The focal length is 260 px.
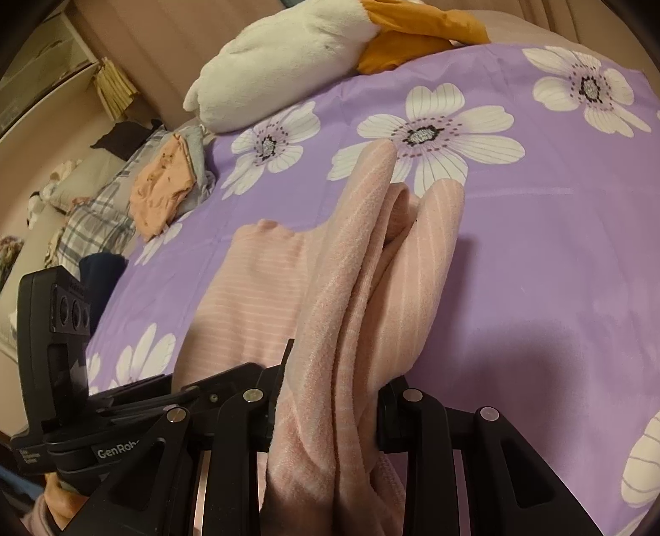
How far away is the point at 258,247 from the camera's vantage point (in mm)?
205

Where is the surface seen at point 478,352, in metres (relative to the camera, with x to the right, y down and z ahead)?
(0.082, 0.046, 0.122)

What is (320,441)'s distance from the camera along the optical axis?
0.205 feet

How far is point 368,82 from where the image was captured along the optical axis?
336mm

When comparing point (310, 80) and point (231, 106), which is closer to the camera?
point (310, 80)

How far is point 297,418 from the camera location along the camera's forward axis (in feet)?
0.213

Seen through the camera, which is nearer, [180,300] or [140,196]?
[180,300]

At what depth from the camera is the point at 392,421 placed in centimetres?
7.0

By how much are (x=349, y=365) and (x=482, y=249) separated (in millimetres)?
135

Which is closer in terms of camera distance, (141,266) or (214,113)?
(214,113)

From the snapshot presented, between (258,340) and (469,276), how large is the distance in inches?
5.62

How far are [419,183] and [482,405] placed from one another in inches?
7.56

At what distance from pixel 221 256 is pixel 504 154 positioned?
0.346m

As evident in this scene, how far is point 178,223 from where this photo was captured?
0.521 metres

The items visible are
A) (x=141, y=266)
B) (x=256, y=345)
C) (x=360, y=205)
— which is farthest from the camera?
(x=141, y=266)

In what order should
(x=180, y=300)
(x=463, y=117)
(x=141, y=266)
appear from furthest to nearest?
1. (x=141, y=266)
2. (x=180, y=300)
3. (x=463, y=117)

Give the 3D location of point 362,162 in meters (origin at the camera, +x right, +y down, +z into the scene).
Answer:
(0.013, -0.042, 0.096)

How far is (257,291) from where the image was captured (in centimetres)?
17.7

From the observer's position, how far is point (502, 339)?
0.118 meters

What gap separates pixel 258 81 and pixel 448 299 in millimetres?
461

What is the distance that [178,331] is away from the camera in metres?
0.267

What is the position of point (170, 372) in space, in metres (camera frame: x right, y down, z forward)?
(-0.178, 0.113, 0.231)
